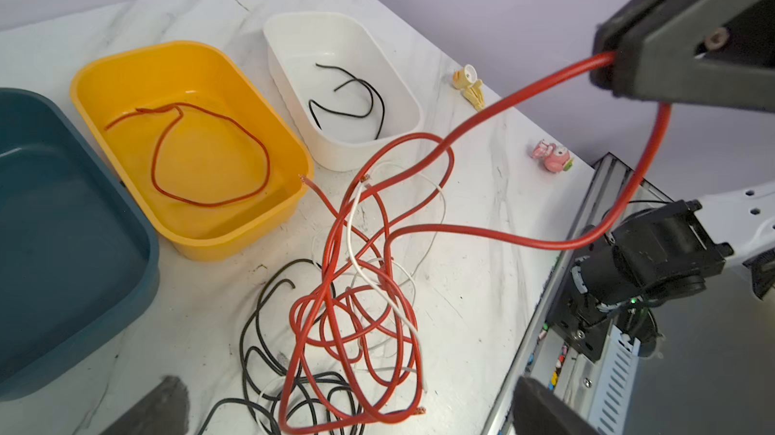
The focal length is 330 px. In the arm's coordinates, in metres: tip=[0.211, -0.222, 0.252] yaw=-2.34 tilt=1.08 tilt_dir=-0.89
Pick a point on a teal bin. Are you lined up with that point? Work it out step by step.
Teal bin: at (28, 247)
Going straight down, the gripper lands at: (291, 432)
Gap right in the image ≈ -0.248 m
Gap up in the image ≈ 0.134 m
Image right, in the arm's axes = (cos(yaw), sin(yaw)) = (cos(-2.34), sin(-2.34)) = (-0.696, -0.718)
Image up, in the arm's axes = (-sin(yaw), cos(yaw)) = (0.718, -0.696)
Move = gap right × image right + gap up × image up = -0.248 × (-0.696, -0.718) + 0.134 × (0.718, -0.696) = (0.269, 0.085) m
Goal = tip + move = (0.211, -0.222) + (0.269, 0.085) = (0.480, -0.137) m
Length of the move = √(0.269² + 0.085²) = 0.282 m
Lined up (within 0.02 m)? 0.282 ≥ 0.02, so no
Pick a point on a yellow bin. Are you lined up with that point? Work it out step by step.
Yellow bin: at (212, 161)
Going straight down, the gripper lands at: (291, 432)
Gap right in the image ≈ -0.118 m
Gap up in the image ≈ 0.259 m
Image right, in the arm's axes = (cos(yaw), sin(yaw)) = (cos(-2.34), sin(-2.34)) = (-0.696, -0.718)
Image up, in the arm's axes = (-sin(yaw), cos(yaw)) = (0.718, -0.696)
Move = gap right × image right + gap up × image up = -0.118 × (-0.696, -0.718) + 0.259 × (0.718, -0.696) = (0.268, -0.096) m
Goal = tip + move = (0.211, -0.222) + (0.268, -0.096) = (0.479, -0.318) m
Length of the move = √(0.268² + (-0.096)²) = 0.285 m
Lined up (within 0.02 m)? 0.285 ≥ 0.02, so no
